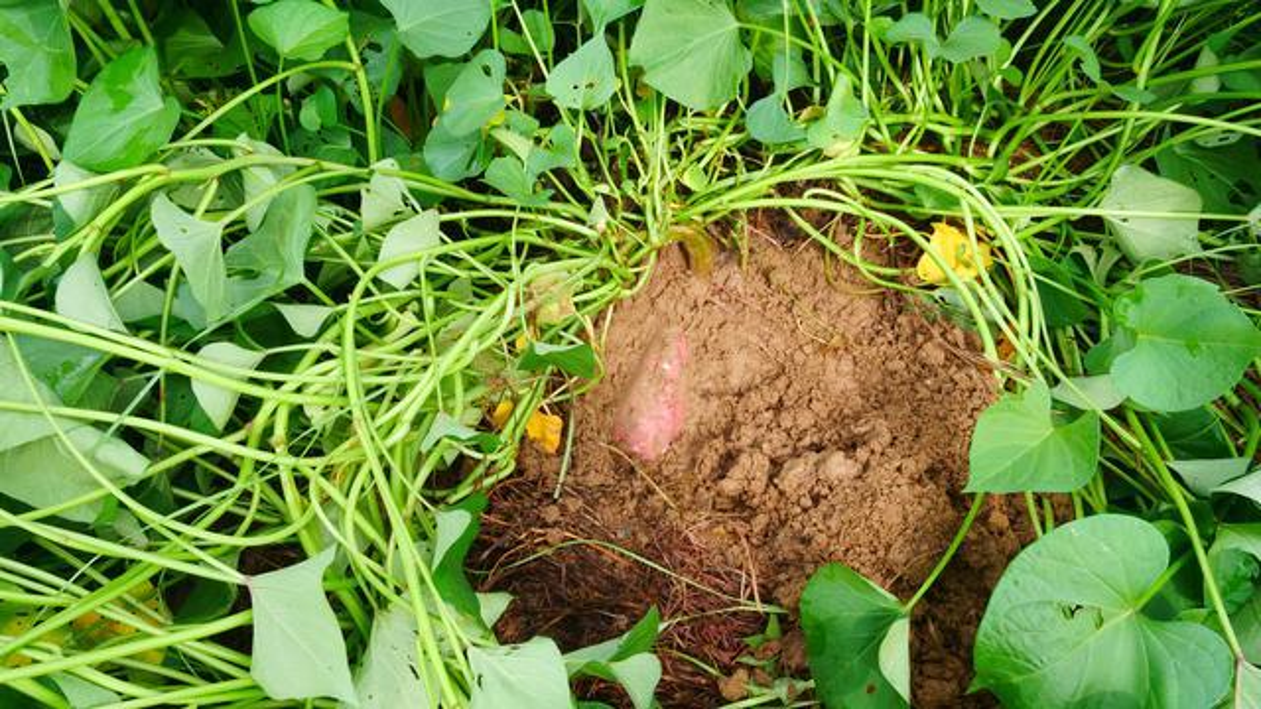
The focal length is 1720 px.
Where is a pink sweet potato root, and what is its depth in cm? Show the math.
Pixel: (655, 398)
Opposite edges: (637, 457), (676, 329)
Size in the image = √((676 − 637)² + (457 − 329)²) = 134 px
Actual size ≈ 10.6 cm
Distance from the camera = focal length × actual size ÷ size in the image = 1720 × 10.6 ÷ 134 = 136.1 cm
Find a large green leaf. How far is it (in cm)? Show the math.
Pixel: (298, 635)
Opposite edges: (286, 568), (310, 698)
Size in the image = √((310 − 286)² + (698 − 568)²) = 132 px
Actual size ≈ 9.0 cm
Distance from the camera = focal length × actual size ÷ size in the image = 1720 × 9.0 ÷ 132 = 117.3 cm
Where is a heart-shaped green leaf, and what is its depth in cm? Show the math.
Pixel: (121, 115)
Opposite edges: (87, 168), (156, 54)
Size in the image = √((156 − 87)² + (168 − 54)²) = 133 px
Actual size ≈ 10.1 cm
Distance from the camera = focal length × actual size ÷ size in the image = 1720 × 10.1 ÷ 133 = 130.6 cm
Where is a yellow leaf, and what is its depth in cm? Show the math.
Pixel: (952, 257)
Opposite edges: (921, 258), (992, 255)
Size in the image = √((992 − 921)² + (258 − 255)²) = 71 px
Actual size ≈ 5.6 cm
Distance from the camera = focal length × actual size ÷ size in the image = 1720 × 5.6 ÷ 71 = 135.7 cm
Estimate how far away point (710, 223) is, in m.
1.40
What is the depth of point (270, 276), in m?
1.30
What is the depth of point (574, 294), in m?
1.38
